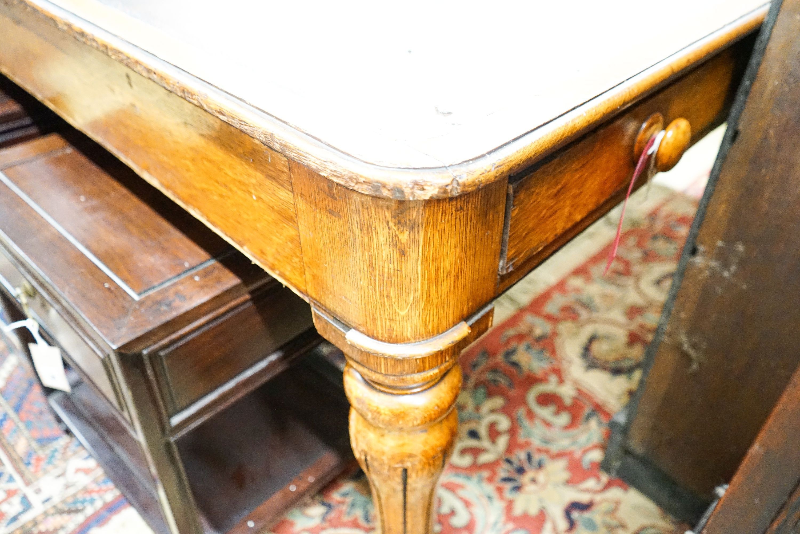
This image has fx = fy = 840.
1. i need the depth for the white paper tag located at 50,366
75.5cm
2. how far past the spot at pixel 658,388 is the spot at pixel 595,393, depth-wise
18.4cm
3. Where along the depth axis is the spot at pixel 670,445, counting from the camera?
81.6cm
